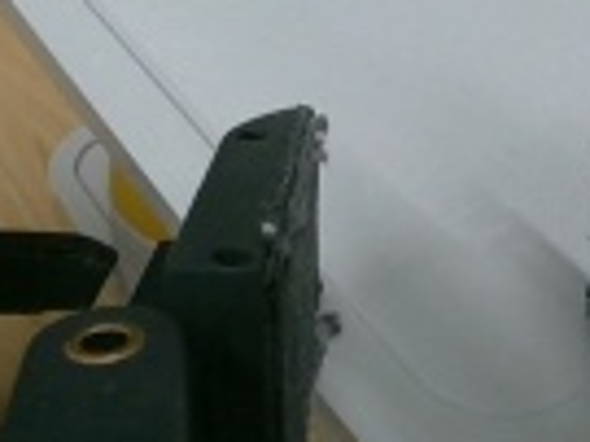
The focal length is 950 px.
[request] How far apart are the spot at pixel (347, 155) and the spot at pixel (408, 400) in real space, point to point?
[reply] Roughly 3.6 centimeters.
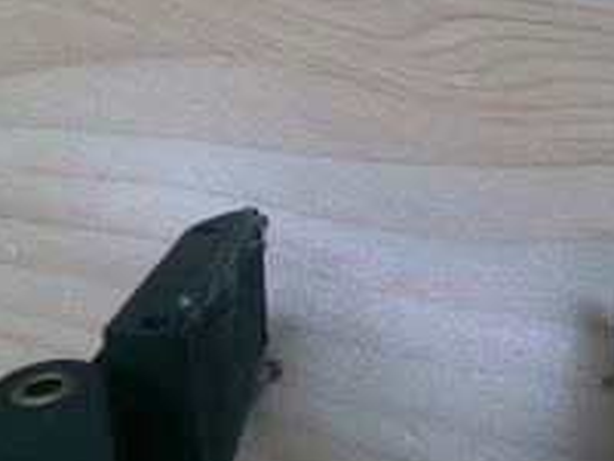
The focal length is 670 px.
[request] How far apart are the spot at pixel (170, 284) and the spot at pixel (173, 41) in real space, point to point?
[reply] Roughly 8.4 centimeters.
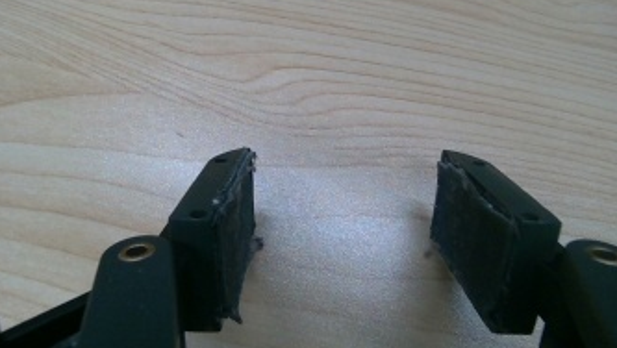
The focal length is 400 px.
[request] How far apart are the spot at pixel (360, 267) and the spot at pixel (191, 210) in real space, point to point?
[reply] Roughly 5.1 centimeters.
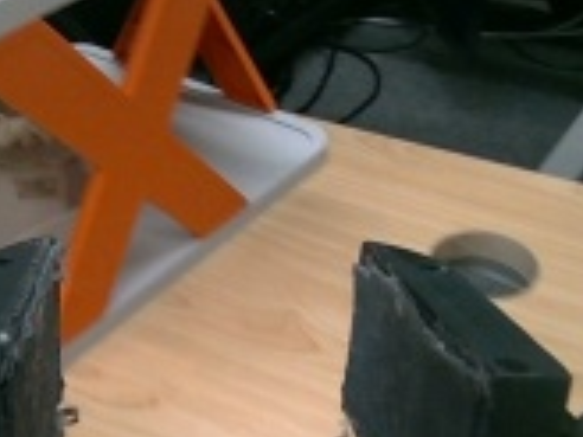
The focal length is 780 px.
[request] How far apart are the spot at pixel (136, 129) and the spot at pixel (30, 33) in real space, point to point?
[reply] Roughly 7.1 centimeters.
